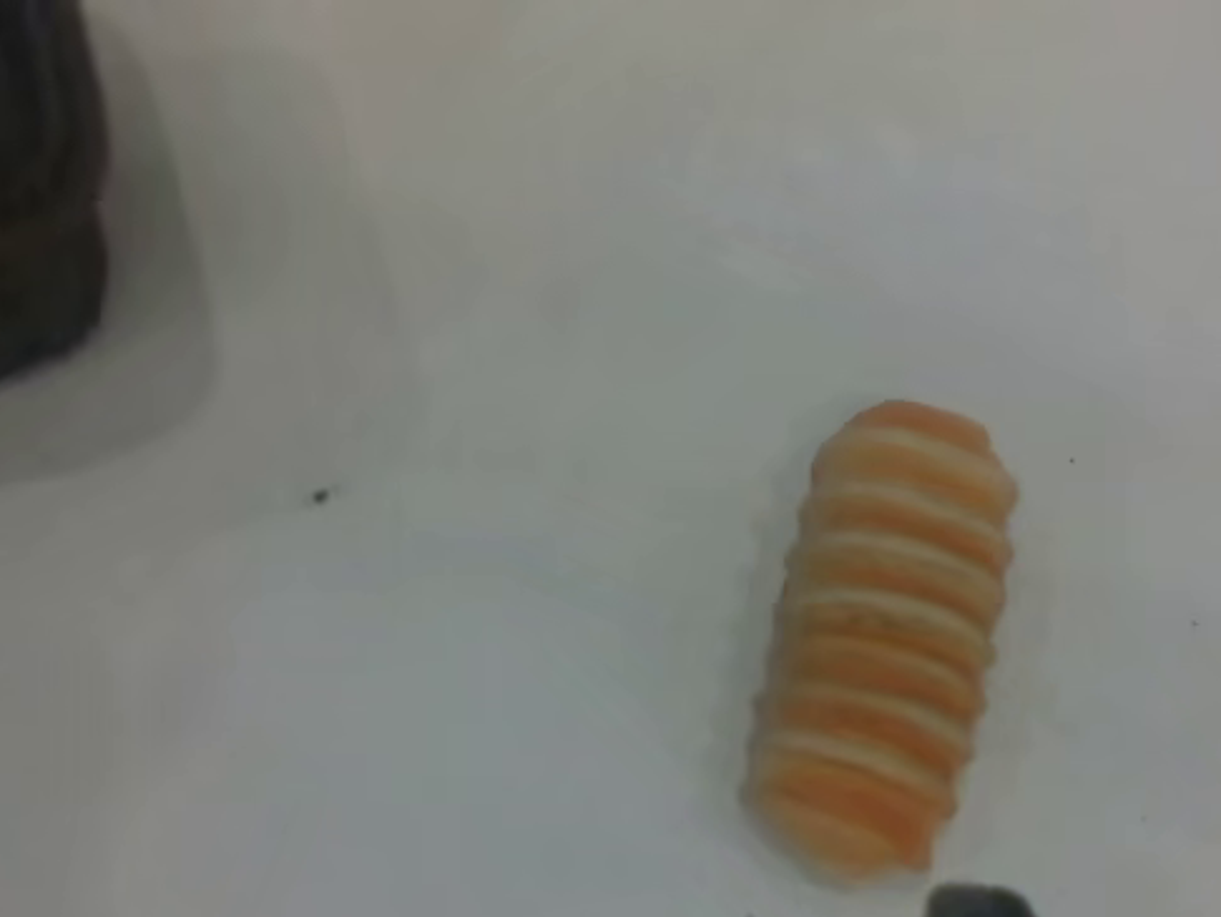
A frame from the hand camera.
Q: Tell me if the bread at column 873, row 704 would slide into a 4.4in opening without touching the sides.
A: yes
